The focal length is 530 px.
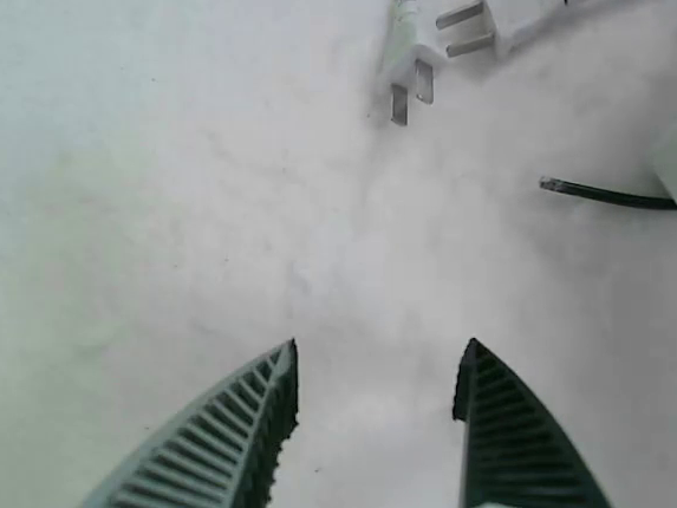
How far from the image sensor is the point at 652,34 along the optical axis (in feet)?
0.538

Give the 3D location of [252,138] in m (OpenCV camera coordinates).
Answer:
(-0.029, -0.039, 0.182)

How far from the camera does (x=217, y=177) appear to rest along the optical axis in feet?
0.597

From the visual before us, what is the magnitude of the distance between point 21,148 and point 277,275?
0.111 metres

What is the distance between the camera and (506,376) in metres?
0.113

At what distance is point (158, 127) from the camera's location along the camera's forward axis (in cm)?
18.9

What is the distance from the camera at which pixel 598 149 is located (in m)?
0.161

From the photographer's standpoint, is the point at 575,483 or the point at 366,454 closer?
the point at 575,483

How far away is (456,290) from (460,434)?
0.042 m

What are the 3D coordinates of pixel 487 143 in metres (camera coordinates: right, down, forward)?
(0.046, -0.034, 0.168)

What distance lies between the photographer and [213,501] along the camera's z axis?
8.1 cm

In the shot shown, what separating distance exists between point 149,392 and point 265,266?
0.183ft

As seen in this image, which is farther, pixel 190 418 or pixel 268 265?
pixel 268 265

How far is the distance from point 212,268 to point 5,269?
0.078 metres

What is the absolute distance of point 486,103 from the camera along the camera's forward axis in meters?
0.170

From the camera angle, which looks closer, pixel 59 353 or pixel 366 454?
pixel 366 454

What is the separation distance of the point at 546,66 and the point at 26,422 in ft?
0.673

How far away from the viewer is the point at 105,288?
0.597 ft

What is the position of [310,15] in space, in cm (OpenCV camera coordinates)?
(-1.0, -8.2, 18.7)

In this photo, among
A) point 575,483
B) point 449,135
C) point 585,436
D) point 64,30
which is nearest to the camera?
point 575,483

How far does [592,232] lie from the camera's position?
0.158 m

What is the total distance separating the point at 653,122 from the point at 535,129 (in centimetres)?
3.3

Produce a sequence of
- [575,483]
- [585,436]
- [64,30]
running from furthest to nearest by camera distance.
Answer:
[64,30], [585,436], [575,483]
